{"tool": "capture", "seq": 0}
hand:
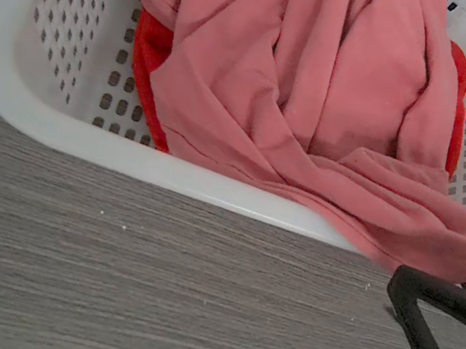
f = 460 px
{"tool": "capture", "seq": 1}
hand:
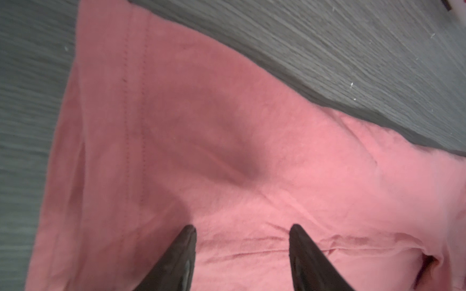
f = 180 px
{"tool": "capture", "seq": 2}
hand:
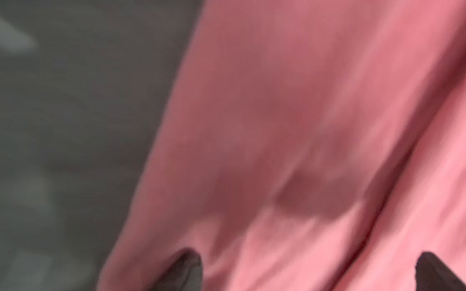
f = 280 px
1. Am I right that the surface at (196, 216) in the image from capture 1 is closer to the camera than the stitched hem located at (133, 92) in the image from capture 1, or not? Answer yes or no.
no
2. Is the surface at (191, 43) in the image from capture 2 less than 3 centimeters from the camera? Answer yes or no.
no
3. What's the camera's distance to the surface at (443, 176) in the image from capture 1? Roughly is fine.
~21 centimeters
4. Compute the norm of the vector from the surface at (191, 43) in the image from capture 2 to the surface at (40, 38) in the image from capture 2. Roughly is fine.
~3 centimeters
